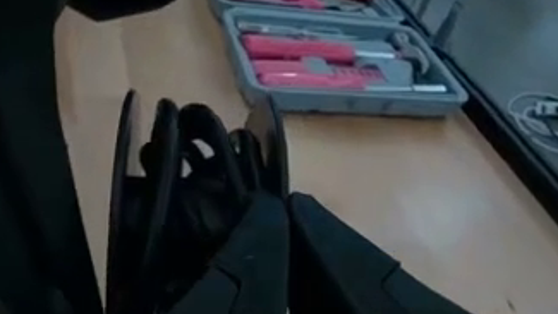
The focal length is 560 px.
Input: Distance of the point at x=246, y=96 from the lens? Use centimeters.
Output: Looking through the camera, the point at x=246, y=96 is about 43.3 cm away.
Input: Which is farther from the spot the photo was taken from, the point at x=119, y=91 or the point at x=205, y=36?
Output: Depth comparison of the point at x=119, y=91 and the point at x=205, y=36: the farther is the point at x=205, y=36.
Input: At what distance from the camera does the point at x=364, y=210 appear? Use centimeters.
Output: The camera depth at the point at x=364, y=210 is 39.0 cm.
